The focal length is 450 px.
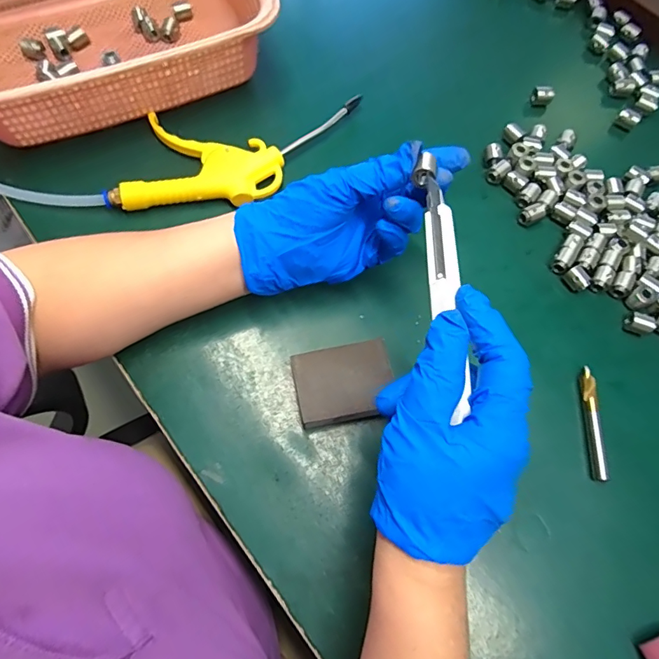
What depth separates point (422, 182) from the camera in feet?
0.92

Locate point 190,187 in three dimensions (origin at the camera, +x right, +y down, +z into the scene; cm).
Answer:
(-11.7, -11.9, 37.7)

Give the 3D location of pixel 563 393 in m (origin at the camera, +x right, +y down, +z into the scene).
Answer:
(0.176, 0.048, 0.338)

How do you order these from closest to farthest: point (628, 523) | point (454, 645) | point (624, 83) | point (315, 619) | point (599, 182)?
point (454, 645)
point (315, 619)
point (628, 523)
point (599, 182)
point (624, 83)

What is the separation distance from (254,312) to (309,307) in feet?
0.14

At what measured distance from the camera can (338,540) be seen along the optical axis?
0.965ft

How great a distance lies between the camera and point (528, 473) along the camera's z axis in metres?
0.32

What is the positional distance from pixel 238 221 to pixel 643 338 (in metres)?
0.33

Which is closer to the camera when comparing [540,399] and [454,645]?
[454,645]

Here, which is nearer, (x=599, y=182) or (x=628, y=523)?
(x=628, y=523)

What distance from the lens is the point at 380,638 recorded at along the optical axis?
0.22 metres

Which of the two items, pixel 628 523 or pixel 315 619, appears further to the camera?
pixel 628 523

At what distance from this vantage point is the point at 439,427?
0.21m

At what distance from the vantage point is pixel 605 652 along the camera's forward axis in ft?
0.90

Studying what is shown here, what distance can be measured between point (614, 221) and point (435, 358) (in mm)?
280

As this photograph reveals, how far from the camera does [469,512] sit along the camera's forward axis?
205 millimetres

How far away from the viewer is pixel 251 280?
314 mm

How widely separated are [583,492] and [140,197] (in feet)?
1.33

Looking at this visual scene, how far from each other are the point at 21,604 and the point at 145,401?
15.7cm

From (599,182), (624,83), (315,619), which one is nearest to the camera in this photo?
(315,619)

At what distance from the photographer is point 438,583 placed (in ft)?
0.70

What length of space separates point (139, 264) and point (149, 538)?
6.61 inches

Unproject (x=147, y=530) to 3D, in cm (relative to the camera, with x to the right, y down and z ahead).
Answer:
(-10.0, 11.0, 24.6)
